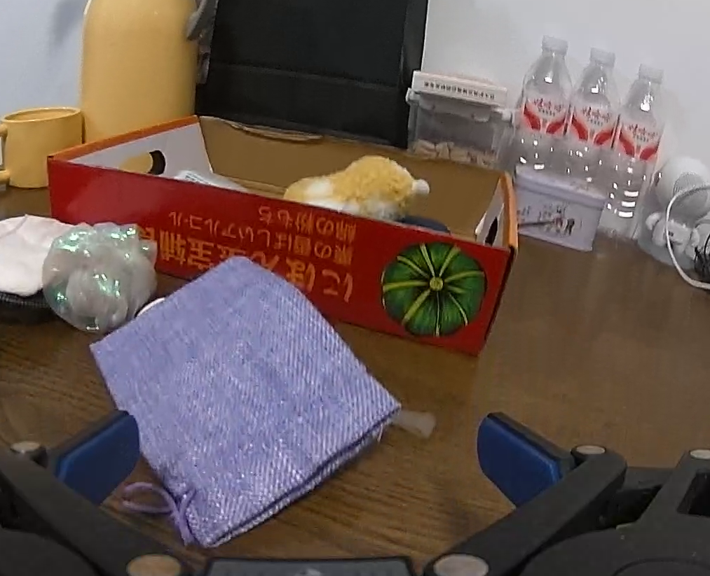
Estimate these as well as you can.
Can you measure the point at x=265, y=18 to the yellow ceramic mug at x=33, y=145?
31.4 centimetres

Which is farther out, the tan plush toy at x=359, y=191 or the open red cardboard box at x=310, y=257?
The tan plush toy

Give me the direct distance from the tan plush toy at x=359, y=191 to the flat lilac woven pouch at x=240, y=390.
20.4 centimetres

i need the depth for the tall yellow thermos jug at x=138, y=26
46.8 centimetres

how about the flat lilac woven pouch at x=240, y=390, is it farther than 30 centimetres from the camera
No

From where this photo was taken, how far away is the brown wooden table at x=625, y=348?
34.6 centimetres

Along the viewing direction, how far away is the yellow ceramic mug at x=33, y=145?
45.5 centimetres

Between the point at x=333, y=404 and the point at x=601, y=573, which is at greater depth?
The point at x=333, y=404

